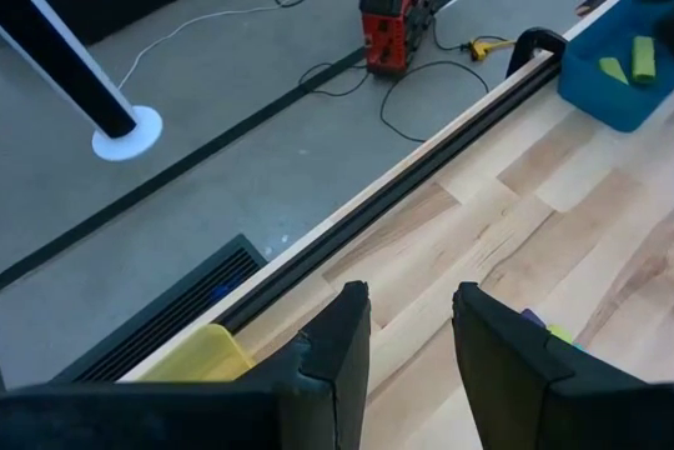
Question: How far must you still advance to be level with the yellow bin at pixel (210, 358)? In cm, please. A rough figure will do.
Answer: 22 cm

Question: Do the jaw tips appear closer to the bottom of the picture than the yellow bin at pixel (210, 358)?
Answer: no

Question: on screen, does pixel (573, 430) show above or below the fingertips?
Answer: below

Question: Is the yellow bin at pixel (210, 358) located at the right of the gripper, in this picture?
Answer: no

